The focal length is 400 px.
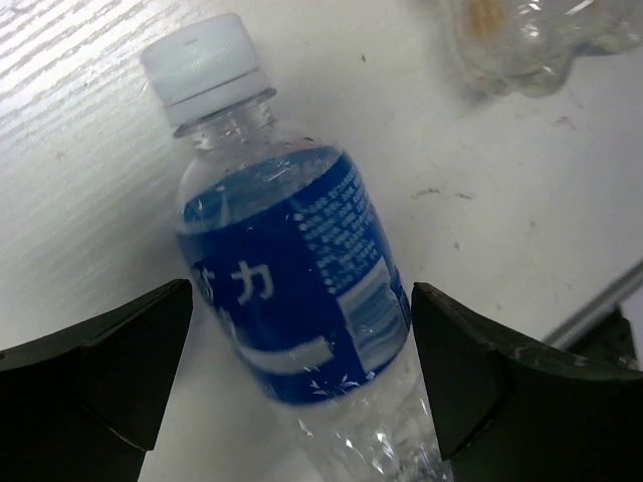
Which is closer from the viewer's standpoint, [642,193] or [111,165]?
[111,165]

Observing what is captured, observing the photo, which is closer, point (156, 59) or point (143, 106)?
point (156, 59)

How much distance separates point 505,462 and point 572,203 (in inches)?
7.64

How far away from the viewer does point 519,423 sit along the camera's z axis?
69 mm

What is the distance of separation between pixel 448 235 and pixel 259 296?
122 millimetres

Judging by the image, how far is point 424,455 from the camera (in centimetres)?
24.9

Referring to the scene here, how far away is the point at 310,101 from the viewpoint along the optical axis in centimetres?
15.3

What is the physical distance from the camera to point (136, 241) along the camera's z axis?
5.83 inches

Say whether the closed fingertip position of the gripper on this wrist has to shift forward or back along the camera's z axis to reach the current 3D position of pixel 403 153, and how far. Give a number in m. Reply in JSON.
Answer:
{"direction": "forward", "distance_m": 0.025}

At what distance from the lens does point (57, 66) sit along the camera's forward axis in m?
0.12

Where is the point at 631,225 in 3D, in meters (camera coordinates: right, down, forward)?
(0.201, -0.012, 0.247)

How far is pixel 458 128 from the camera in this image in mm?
180

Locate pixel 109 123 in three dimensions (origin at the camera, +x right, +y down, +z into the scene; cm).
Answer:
(-6.9, -4.1, 13.2)

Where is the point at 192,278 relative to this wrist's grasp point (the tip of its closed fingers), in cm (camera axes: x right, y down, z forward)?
(-4.4, -0.3, 1.1)

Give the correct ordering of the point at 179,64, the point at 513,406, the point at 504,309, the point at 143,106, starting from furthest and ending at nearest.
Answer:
the point at 504,309 > the point at 143,106 > the point at 179,64 > the point at 513,406

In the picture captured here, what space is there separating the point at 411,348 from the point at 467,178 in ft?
0.31

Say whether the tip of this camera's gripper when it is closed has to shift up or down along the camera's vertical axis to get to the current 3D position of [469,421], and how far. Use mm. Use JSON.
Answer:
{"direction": "down", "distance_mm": 25}

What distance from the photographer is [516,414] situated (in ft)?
0.23

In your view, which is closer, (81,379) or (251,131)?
(81,379)

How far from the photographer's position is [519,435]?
6.9 cm

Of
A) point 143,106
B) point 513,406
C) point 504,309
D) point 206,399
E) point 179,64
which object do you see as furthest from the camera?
point 504,309

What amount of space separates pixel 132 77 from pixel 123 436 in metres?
0.11

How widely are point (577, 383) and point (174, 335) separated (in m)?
0.12

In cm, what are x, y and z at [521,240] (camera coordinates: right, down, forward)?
(11.6, -0.2, 21.8)

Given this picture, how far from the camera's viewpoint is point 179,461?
188 mm

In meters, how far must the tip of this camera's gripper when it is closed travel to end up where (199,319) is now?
0.05

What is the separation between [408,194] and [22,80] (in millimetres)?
150
